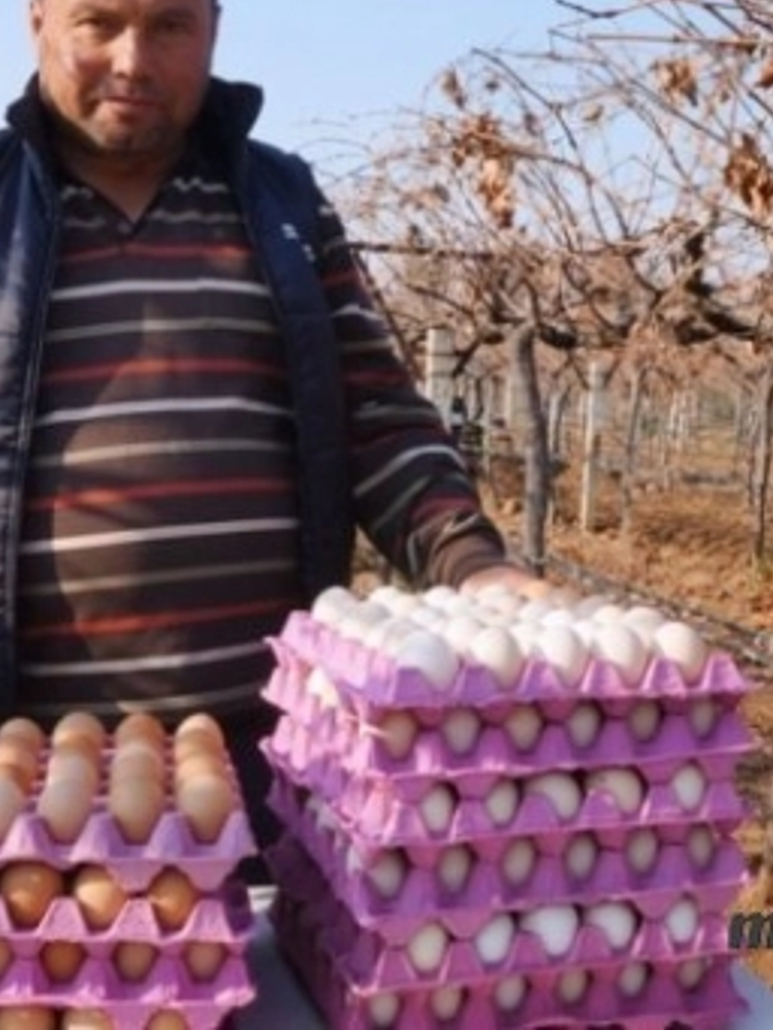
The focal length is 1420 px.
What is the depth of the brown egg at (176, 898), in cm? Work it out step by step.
Edge pixels: (174, 868), (174, 930)
Actual size ≈ 5.6 cm
Size in pixels = 930 − 868 = 62 px
Depth = focal length × actual size ÷ size in pixels = 1420 × 5.6 ÷ 62 = 128.3 cm
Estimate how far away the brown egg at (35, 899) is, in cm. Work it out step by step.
Edge pixels: (31, 862), (31, 928)
Actual size ≈ 6.0 cm
Size in pixels = 928 − 862 = 66 px
Depth = focal length × actual size ÷ size in pixels = 1420 × 6.0 ÷ 66 = 129.1 cm
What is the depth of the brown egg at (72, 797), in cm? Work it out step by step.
Edge pixels: (81, 752), (54, 841)
Actual size ≈ 8.6 cm
Size in pixels = √((81 − 54)² + (841 − 752)²) = 93 px
Depth = focal length × actual size ÷ size in pixels = 1420 × 8.6 ÷ 93 = 131.3 cm
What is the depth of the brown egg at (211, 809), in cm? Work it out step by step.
Edge pixels: (207, 775), (207, 843)
Actual size ≈ 6.3 cm
Size in pixels = 843 − 775 = 68 px
Depth = focal length × actual size ÷ size in pixels = 1420 × 6.3 ÷ 68 = 131.6 cm
